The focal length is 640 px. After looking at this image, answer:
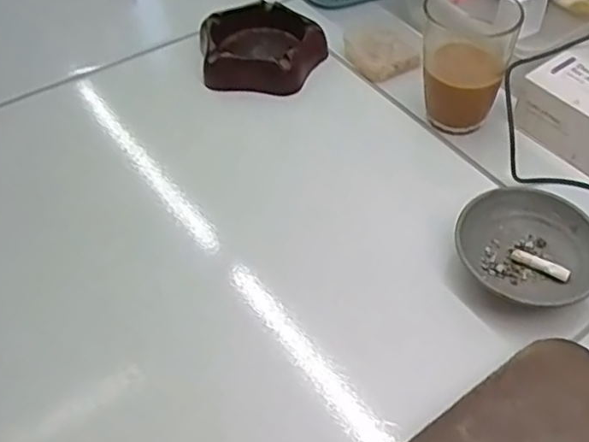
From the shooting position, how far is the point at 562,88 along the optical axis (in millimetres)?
434

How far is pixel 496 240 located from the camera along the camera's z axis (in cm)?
39.6

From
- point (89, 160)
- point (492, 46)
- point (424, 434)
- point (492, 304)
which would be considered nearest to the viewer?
point (424, 434)

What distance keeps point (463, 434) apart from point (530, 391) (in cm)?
4.5

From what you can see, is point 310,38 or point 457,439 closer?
point 457,439

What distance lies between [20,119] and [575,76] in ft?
1.435

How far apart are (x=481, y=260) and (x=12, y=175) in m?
0.408

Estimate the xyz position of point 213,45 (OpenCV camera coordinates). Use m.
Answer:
(-0.064, -0.139, 0.519)

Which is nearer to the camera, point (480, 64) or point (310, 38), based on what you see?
point (480, 64)

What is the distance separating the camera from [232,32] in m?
0.547

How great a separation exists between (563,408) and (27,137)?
0.483 m

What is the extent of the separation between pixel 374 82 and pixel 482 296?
214 mm

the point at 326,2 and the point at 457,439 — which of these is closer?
the point at 457,439

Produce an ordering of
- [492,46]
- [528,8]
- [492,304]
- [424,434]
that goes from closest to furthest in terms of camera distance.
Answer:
[424,434] < [492,304] < [492,46] < [528,8]

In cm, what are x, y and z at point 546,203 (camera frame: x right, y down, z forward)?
(16.3, -1.2, 39.9)

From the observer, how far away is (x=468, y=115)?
1.524ft

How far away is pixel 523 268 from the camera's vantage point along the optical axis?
38.1 cm

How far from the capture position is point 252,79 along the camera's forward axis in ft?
1.655

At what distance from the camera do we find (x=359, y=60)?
520 mm

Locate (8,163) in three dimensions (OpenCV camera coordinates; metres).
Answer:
(-0.246, -0.050, 0.586)

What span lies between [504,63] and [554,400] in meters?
0.224

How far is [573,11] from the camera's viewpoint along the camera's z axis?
48.8cm

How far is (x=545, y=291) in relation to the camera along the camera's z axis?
1.218 ft
